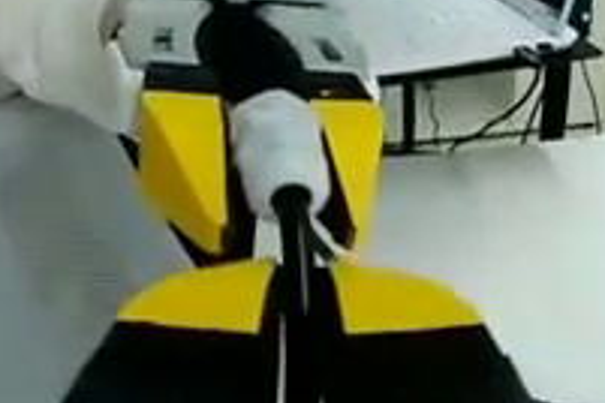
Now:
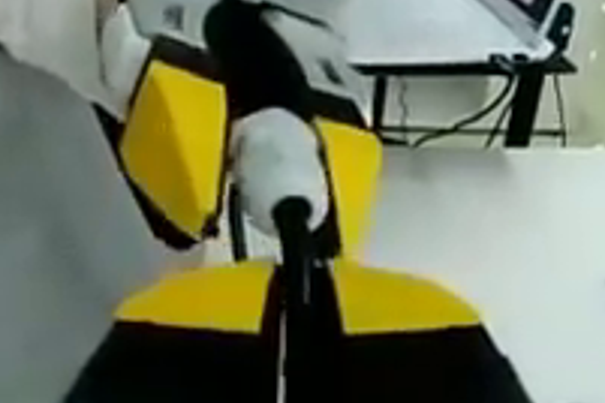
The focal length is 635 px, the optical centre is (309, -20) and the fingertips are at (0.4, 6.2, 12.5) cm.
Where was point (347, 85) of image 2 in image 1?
[349, 66]
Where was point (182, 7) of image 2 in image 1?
[171, 29]
